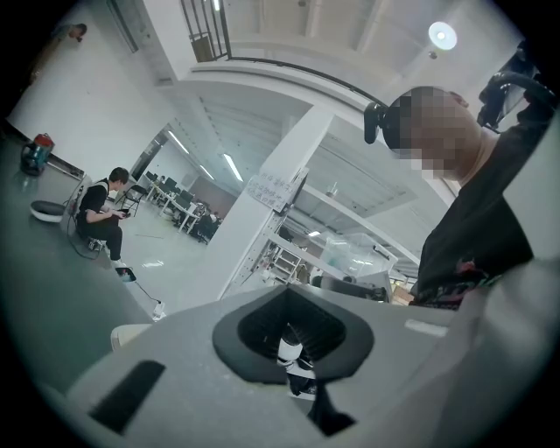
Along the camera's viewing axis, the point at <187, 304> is 67.8 centimetres out.
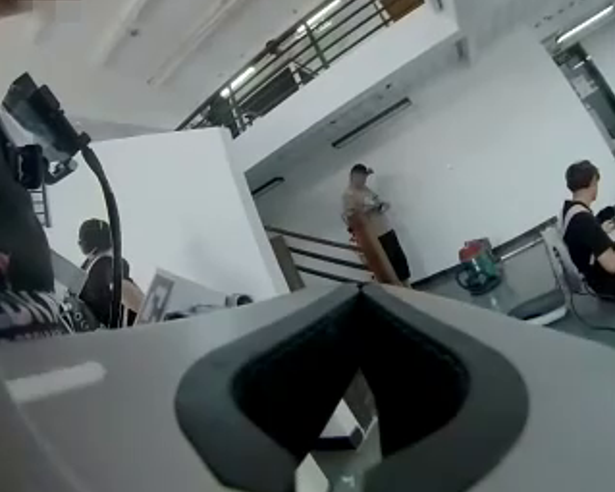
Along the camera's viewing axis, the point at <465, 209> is 345.6 centimetres out.
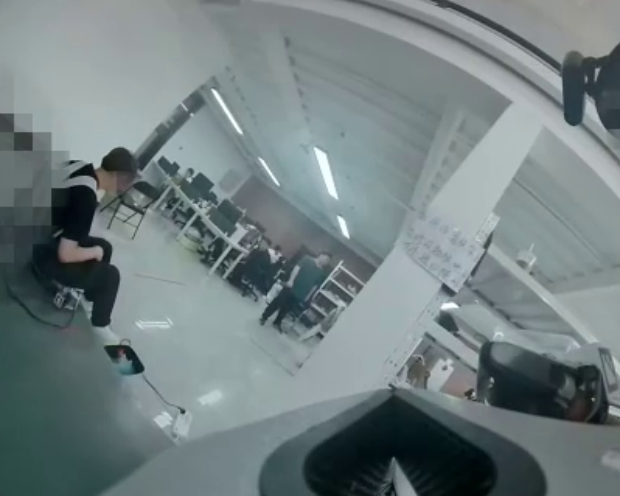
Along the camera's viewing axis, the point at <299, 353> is 373.4 centimetres out.
